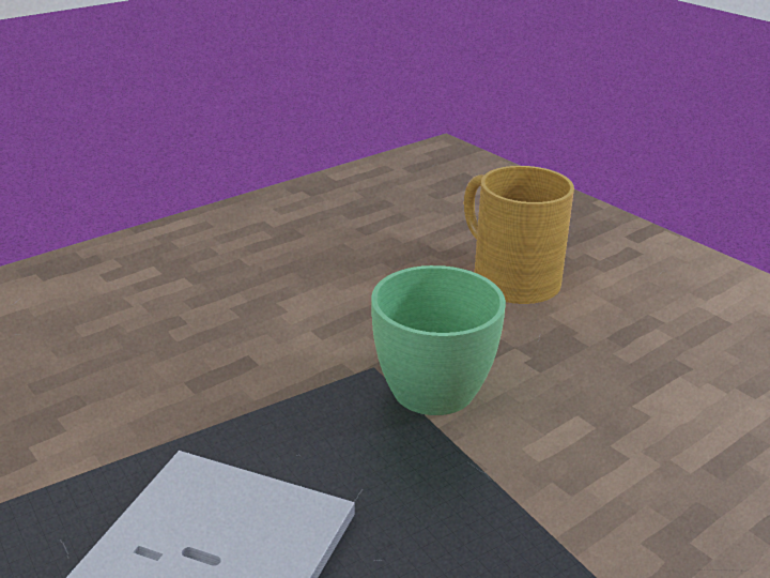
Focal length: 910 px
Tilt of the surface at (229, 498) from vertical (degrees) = 90 deg
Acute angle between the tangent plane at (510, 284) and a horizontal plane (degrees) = 90 deg
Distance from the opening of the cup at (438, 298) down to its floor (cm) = 7cm
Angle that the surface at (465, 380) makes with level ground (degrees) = 78 deg
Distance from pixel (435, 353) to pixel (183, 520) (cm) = 19cm
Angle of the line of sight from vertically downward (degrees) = 59 deg
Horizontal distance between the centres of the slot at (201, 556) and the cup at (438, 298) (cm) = 22cm
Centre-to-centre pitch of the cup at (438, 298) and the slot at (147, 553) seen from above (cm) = 24cm
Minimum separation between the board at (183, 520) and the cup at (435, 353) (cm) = 10cm
